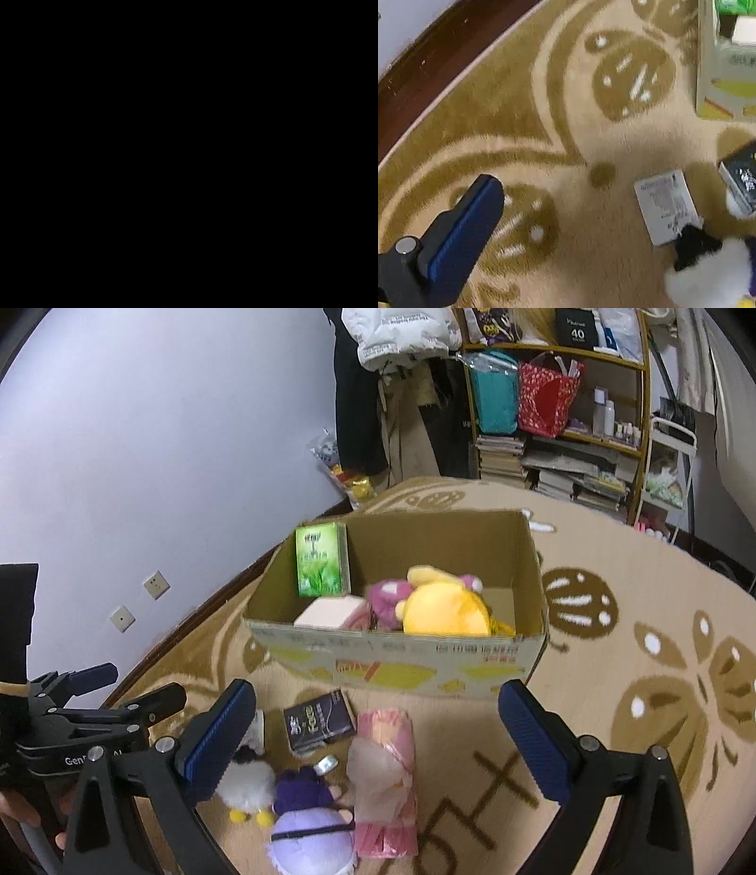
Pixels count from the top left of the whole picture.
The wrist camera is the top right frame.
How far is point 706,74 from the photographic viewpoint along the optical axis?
189 millimetres

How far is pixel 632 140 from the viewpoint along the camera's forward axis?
26.3cm

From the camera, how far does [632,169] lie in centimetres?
24.9

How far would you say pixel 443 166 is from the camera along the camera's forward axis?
30.2cm

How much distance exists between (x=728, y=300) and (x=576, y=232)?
12.2cm

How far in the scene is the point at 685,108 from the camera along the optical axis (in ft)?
0.843

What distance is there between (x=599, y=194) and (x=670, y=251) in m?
0.071

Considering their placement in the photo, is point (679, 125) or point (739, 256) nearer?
point (739, 256)

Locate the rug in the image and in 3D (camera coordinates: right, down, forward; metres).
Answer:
(549,80), at (-0.019, -0.073, 0.311)

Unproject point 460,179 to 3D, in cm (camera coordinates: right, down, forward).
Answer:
(-10.5, 2.8, 29.5)

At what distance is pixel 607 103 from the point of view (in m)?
0.289

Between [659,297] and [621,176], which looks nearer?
[659,297]

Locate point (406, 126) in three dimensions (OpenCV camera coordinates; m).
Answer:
(-0.557, -0.063, 0.974)

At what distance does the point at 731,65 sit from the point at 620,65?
0.144 meters

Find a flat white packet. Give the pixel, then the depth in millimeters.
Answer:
(668, 207), 228 millimeters

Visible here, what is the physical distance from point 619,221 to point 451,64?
969 mm

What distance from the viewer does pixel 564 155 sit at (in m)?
0.285

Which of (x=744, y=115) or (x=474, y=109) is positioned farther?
(x=474, y=109)

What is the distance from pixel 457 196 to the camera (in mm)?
292
